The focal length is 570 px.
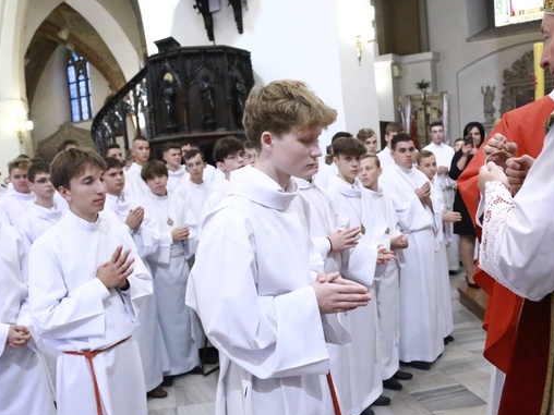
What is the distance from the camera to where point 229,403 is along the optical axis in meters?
1.91

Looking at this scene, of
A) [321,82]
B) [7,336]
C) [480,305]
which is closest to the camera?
[7,336]

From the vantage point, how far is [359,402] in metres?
3.93

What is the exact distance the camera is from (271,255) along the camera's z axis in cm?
182

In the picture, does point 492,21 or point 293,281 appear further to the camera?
point 492,21

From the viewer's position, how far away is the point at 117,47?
17.8 metres

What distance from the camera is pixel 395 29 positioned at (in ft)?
50.6

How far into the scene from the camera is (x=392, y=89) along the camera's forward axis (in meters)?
14.9

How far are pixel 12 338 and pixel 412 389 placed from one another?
115 inches

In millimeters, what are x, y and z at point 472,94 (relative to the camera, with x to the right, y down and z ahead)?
(5060, -2927, 15144)

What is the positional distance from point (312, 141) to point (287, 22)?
709 cm

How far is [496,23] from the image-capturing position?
15.4m

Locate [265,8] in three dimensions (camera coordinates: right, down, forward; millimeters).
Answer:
(-174, -2960, 8654)

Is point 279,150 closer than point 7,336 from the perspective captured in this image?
Yes

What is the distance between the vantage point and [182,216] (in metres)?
5.51

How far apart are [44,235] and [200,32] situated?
7200mm

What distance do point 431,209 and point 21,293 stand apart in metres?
3.60

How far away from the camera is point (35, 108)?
24018 mm

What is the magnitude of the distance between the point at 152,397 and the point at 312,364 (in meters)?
3.43

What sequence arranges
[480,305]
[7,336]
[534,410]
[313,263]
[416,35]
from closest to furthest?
[534,410], [313,263], [7,336], [480,305], [416,35]

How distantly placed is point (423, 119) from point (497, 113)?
1.91 m

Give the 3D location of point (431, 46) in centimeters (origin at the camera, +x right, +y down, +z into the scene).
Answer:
(406, -424, 1543)

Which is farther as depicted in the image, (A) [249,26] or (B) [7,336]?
(A) [249,26]
